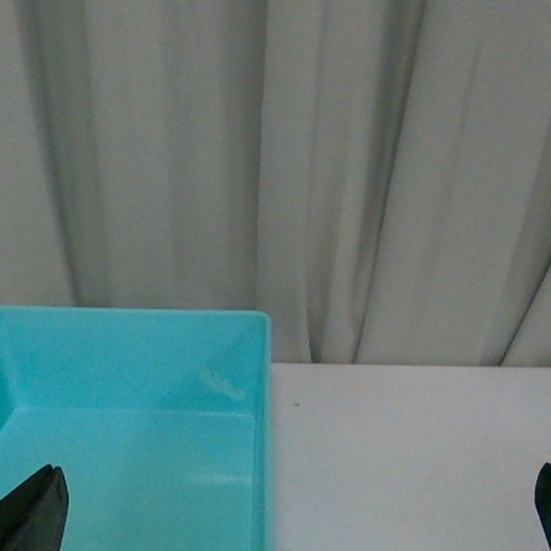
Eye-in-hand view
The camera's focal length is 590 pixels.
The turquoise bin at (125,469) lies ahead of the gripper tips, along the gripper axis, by 265 mm.
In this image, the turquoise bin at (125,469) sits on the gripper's left.
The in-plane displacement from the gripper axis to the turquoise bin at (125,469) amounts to 97 mm left and 237 mm down.
